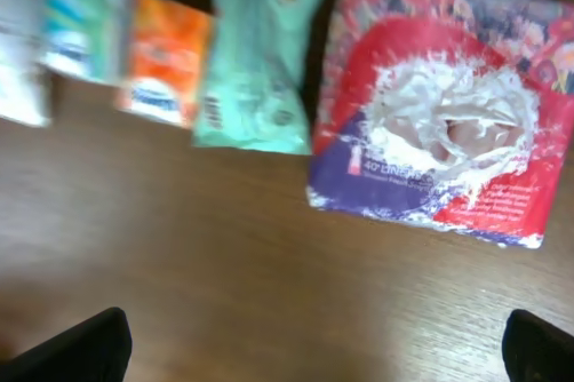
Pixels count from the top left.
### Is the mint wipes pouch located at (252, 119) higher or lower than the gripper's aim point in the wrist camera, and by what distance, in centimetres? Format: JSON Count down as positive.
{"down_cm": -2.0}

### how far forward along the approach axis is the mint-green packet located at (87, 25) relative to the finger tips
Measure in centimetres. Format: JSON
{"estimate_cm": 18.2}

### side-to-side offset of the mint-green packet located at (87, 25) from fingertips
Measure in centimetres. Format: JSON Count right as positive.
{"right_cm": -14.2}

